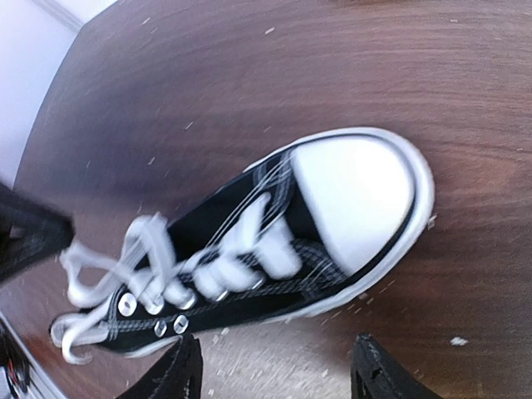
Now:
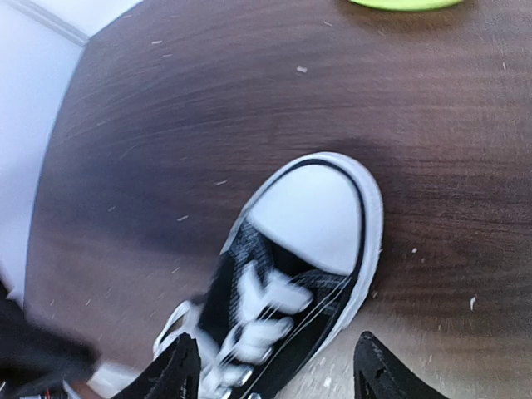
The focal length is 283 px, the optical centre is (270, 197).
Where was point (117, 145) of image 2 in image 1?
[100, 109]
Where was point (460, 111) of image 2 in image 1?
[410, 54]
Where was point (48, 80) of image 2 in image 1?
[42, 60]
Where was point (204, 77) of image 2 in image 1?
[184, 44]
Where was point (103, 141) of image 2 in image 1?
[87, 108]
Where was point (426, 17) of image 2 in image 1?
out of view
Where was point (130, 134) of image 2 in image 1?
[113, 97]
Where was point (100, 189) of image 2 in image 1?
[79, 149]
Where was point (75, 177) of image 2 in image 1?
[58, 144]
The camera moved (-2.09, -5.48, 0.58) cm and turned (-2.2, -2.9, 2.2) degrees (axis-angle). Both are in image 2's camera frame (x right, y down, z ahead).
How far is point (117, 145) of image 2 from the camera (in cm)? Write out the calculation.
In image 1: (100, 109)
Lens distortion: too large to triangulate
Depth by eye ~ 31.2 cm
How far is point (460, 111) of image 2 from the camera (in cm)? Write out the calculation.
In image 1: (410, 54)
Lens distortion: too large to triangulate
Depth by eye ~ 15.0 cm
